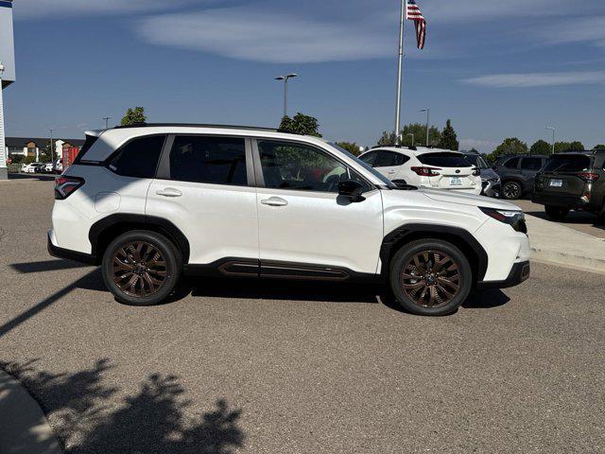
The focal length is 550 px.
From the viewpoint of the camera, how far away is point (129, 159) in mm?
5680

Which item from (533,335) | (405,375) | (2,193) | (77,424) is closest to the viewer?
(77,424)

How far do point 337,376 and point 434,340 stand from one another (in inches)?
49.3

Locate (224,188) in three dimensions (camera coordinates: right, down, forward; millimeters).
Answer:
(-784, -385, 5488)

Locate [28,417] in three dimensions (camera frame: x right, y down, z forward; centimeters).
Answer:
(-162, 113, 323)

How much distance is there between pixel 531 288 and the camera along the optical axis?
22.4 feet

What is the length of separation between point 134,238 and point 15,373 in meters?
1.92

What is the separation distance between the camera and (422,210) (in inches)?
212

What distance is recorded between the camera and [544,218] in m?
15.1

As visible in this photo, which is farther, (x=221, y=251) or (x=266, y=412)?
(x=221, y=251)

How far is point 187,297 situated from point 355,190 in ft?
7.39

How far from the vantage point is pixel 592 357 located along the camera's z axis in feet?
14.7

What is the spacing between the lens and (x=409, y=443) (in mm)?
3082

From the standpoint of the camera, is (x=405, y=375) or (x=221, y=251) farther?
(x=221, y=251)

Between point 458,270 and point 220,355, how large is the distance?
99.8 inches

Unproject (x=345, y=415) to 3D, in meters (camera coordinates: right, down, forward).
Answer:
(0.27, 1.17, 3.38)

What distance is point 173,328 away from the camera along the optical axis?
4.98 meters

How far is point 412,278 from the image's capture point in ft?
18.0

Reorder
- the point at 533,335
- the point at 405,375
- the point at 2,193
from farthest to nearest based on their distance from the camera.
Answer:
the point at 2,193 → the point at 533,335 → the point at 405,375

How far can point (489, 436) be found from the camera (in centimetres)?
317

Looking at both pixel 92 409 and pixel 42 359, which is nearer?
pixel 92 409

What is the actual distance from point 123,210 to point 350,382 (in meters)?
3.00

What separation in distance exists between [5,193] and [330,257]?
18736mm
